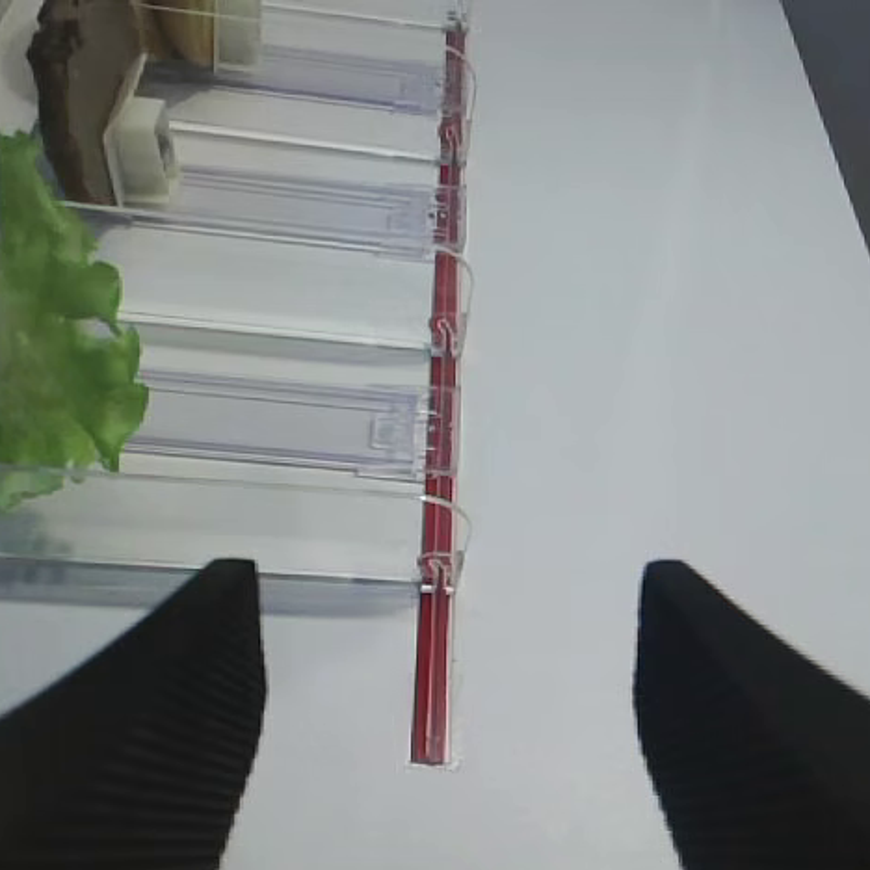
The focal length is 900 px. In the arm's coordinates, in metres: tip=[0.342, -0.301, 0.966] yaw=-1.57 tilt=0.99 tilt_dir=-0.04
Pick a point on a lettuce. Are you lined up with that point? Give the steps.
Lettuce: at (43, 354)
Where the gripper would land if lowered vertically: (406, 844)
Gap right in the picture ≈ -0.112 m
Gap up in the picture ≈ 0.117 m
Picture right, in the arm's axes = (cos(yaw), sin(yaw)) = (cos(-1.57), sin(-1.57)) = (0.001, -1.000)
Picture up, in the arm's axes = (-sin(yaw), cos(yaw)) = (1.000, 0.001)
Move = gap right × picture right + gap up × picture up = -0.112 × (0.001, -1.000) + 0.117 × (1.000, 0.001) = (0.117, 0.112) m
Goal = tip + move = (0.342, -0.301) + (0.117, 0.112) = (0.459, -0.189) m
Distance to move = √(0.117² + 0.112²) = 0.162 m
Lined up (within 0.02 m)? 0.162 ≥ 0.02, so no
